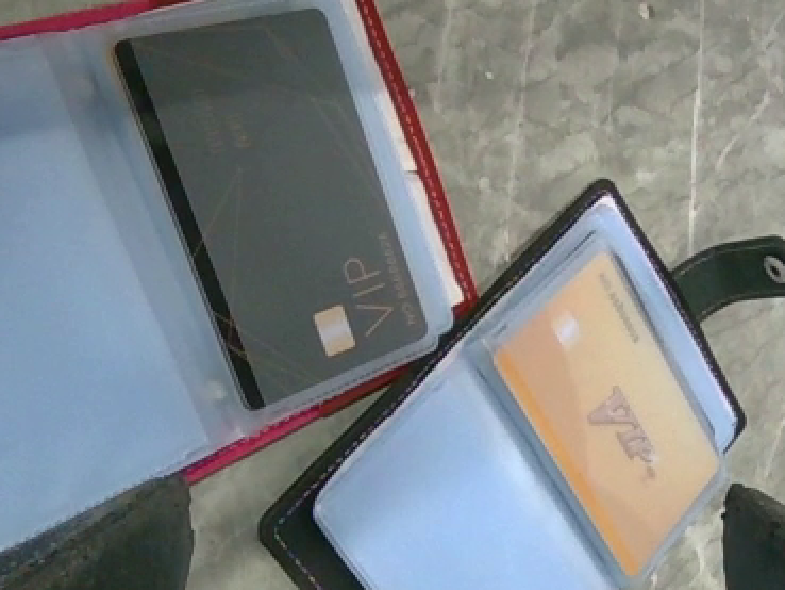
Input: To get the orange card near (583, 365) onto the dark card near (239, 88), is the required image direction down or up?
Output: Up.
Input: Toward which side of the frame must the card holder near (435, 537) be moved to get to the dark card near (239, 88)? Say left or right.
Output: Left.
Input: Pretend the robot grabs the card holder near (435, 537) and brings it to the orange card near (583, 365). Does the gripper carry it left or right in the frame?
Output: Right.
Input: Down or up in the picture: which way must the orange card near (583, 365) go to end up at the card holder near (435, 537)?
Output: Down.
